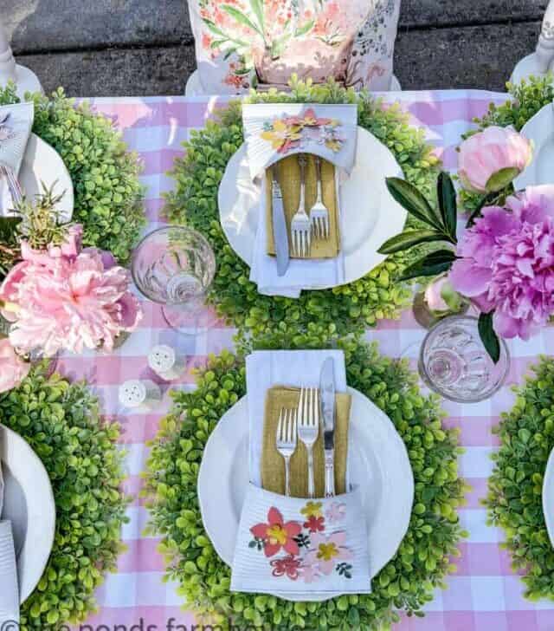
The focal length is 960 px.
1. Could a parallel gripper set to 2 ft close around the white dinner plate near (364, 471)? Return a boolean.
True
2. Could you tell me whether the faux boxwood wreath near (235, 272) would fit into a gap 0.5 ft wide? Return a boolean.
False
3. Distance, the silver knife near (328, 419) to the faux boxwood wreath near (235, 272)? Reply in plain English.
They're about 0.8 ft apart.
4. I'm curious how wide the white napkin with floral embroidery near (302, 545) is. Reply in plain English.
My estimate is 0.5 ft.
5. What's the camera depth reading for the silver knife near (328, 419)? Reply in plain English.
About 3.9 ft from the camera.
